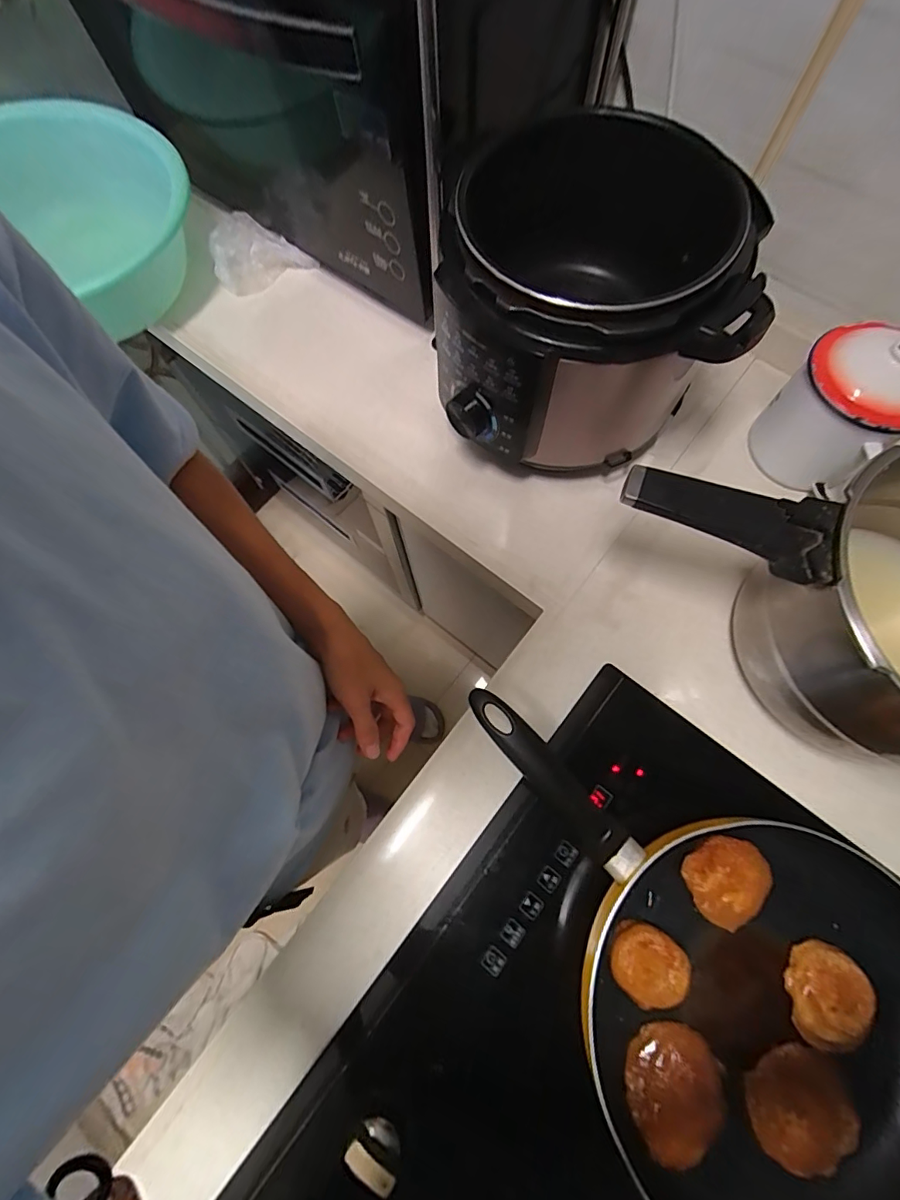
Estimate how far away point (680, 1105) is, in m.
0.353
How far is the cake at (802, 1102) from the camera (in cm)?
35.3
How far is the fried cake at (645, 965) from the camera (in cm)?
38.8
